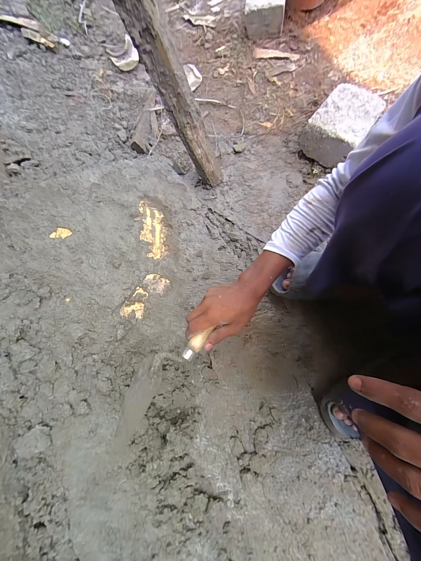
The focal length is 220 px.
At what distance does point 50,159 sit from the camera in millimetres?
651

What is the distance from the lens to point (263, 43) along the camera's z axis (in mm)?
831

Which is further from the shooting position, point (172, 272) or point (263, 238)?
point (263, 238)

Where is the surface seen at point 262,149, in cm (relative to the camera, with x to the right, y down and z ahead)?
(17.3, -43.7, 73.2)

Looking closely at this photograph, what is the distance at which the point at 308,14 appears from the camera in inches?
32.29

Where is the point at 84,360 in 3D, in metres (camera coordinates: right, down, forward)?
(-0.260, 0.166, 0.453)

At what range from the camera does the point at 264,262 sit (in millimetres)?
389

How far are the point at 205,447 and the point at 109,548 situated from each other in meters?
0.214

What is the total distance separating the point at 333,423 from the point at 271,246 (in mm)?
397

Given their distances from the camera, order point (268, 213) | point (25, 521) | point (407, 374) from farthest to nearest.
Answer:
point (268, 213) > point (407, 374) > point (25, 521)

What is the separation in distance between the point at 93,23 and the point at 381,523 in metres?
1.902

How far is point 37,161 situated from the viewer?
64.0 cm

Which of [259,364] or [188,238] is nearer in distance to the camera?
[259,364]

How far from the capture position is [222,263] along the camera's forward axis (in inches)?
22.66

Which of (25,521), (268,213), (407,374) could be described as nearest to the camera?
(25,521)

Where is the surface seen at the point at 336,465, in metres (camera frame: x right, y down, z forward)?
(0.251, 0.370, 0.437)

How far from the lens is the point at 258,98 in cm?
77.9

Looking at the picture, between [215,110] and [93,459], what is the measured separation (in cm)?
104.8

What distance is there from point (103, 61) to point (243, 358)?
125.0 centimetres

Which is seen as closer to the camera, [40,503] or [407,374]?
[40,503]

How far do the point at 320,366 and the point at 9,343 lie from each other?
676mm

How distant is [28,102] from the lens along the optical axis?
75.6cm

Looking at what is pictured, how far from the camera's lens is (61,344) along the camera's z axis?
455 millimetres
